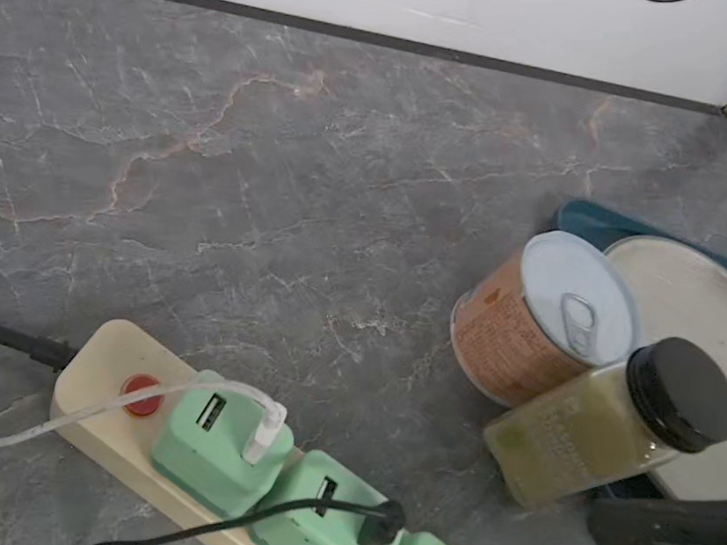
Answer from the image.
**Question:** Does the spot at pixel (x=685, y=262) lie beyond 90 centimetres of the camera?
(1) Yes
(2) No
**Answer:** 2

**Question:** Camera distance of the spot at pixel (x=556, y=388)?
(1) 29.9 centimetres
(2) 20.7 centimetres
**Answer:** 1

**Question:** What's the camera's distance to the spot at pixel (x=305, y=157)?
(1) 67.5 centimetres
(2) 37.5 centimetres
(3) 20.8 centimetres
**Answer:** 2

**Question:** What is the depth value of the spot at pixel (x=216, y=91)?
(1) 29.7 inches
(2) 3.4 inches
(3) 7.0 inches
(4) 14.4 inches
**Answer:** 4

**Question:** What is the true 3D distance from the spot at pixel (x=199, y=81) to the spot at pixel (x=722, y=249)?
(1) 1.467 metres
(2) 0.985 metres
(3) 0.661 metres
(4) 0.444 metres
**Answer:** 4

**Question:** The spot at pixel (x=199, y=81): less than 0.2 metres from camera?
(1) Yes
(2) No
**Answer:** 2

